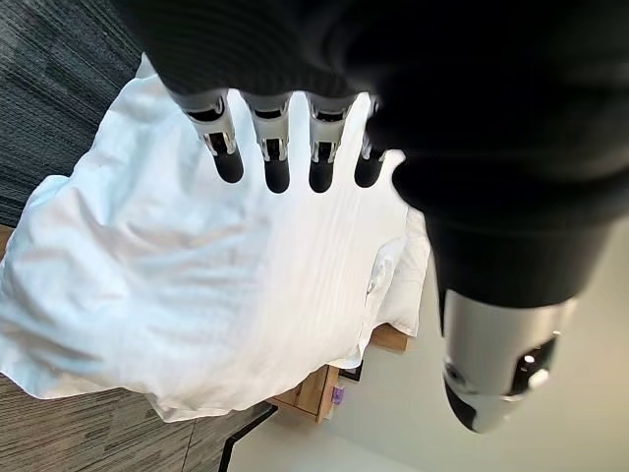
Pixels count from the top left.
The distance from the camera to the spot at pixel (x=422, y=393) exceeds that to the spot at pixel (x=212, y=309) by 1384 mm.
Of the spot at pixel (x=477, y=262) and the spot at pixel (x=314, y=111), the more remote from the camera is the spot at pixel (x=314, y=111).
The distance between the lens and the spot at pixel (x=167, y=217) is 336 mm.
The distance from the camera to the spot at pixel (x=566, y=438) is 1536 mm.
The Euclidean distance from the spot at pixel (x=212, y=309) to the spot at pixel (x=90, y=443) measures 820 mm.
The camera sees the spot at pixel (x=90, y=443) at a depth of 821 mm.
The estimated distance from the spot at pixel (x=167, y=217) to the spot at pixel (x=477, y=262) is 333 mm.
